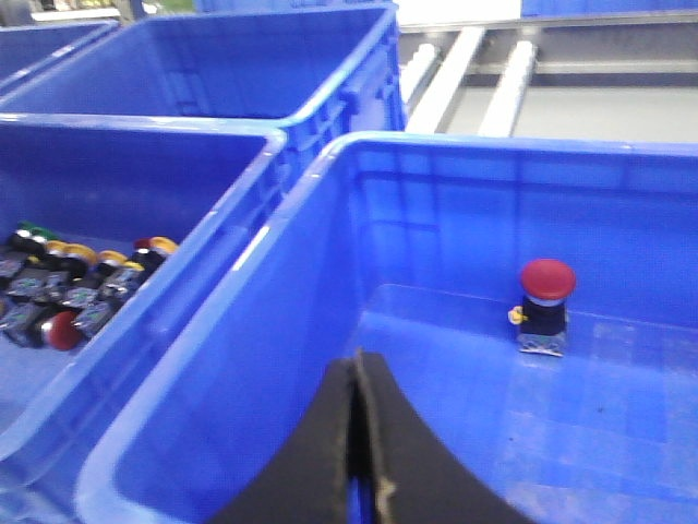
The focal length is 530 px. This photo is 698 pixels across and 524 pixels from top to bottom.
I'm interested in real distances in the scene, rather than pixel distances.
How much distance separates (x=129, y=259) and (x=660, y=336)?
47.6 centimetres

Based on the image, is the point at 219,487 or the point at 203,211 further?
the point at 203,211

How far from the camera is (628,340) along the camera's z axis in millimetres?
396

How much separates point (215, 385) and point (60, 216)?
0.44 m

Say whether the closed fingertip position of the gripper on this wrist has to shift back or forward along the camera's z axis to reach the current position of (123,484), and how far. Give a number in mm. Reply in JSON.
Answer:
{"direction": "forward", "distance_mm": 99}

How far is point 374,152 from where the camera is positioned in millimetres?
394

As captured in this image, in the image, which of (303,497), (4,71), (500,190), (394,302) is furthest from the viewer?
(4,71)

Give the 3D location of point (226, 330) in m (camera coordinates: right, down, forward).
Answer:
(-0.067, 0.042, 0.281)

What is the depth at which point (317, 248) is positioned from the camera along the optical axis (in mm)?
372

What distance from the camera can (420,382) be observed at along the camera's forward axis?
40.2cm

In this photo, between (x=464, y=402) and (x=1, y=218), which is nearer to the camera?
(x=464, y=402)

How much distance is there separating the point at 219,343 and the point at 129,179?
30.3 cm

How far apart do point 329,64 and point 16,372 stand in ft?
1.57

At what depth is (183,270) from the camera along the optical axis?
0.31 meters

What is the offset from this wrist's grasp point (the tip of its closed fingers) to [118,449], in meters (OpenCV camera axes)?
(-0.096, 0.049, 0.102)

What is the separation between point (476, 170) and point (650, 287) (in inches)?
5.89

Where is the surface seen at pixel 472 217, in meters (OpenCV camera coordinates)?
(0.089, -0.025, 0.399)

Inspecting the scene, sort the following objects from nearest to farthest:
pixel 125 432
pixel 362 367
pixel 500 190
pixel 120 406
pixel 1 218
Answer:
pixel 362 367 → pixel 125 432 → pixel 120 406 → pixel 500 190 → pixel 1 218

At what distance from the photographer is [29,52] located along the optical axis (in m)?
0.85

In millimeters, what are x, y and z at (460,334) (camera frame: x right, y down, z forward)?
(86, 67, 427)

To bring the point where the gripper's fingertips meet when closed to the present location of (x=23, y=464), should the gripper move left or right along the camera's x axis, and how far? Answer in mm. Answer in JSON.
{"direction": "left", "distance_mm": 144}

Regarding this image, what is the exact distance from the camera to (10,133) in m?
0.54

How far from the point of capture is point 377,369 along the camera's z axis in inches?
4.14

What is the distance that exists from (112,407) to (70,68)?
1.680 feet

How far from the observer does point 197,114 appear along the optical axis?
0.79 metres

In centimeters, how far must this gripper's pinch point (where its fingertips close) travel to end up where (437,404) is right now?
28.6
